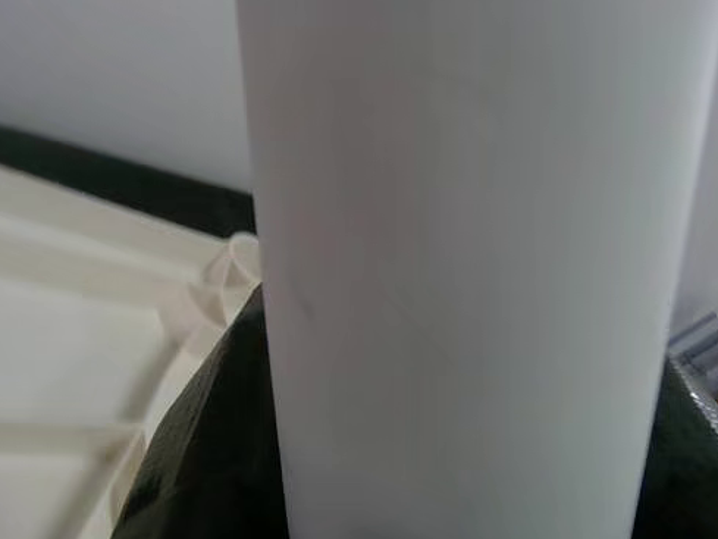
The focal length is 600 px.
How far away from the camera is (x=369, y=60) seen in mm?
48

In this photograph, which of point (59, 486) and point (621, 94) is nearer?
point (621, 94)

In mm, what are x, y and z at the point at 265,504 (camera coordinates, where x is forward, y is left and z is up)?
(61, 10, -24)

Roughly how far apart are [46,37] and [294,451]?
453 millimetres

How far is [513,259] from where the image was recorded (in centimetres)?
5.2

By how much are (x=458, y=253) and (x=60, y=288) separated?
0.367 metres

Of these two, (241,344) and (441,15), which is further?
(241,344)

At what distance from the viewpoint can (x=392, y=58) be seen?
4.8 cm

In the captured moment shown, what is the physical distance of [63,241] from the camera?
0.385 metres

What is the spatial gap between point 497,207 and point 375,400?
0.073ft

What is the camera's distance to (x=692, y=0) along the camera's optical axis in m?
0.048

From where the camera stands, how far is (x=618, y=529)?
0.062 meters

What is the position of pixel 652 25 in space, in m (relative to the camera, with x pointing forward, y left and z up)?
(0.047, -0.024, 0.020)

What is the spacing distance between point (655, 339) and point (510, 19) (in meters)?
0.037

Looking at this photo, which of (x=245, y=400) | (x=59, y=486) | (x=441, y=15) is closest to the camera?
(x=441, y=15)

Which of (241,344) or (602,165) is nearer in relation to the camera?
(602,165)

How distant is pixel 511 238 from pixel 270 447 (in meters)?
0.033

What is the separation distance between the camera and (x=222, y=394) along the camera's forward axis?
66mm

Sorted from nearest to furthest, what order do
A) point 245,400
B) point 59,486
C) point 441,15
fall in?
1. point 441,15
2. point 245,400
3. point 59,486

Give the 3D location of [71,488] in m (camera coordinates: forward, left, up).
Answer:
(0.295, 0.140, -0.107)

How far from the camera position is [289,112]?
5.4 centimetres

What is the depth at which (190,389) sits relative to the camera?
7.0cm
